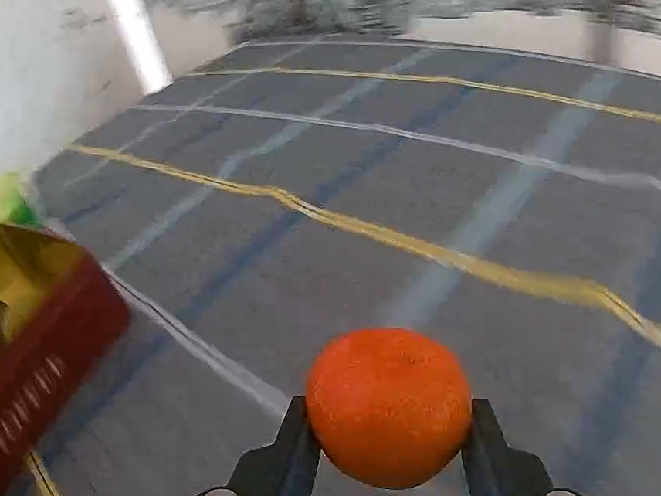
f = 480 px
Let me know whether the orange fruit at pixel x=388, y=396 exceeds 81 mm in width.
No.
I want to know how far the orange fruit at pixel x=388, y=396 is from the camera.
Relative to the camera, the orange fruit at pixel x=388, y=396 sits at a depth of 9.8 cm.
